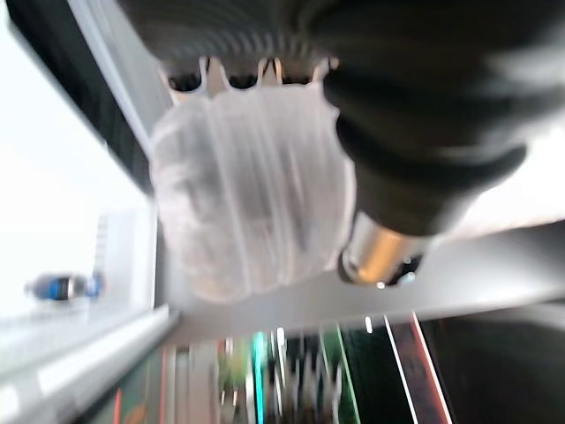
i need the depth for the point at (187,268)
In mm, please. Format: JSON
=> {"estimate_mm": 113}
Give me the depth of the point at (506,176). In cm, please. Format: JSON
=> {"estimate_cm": 6.4}
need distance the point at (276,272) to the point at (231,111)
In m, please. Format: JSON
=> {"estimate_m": 0.069}
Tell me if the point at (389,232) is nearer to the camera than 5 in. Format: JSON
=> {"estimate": true}
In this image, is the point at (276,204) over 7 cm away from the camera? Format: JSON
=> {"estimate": true}
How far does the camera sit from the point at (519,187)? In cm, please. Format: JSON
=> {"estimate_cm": 19.8}
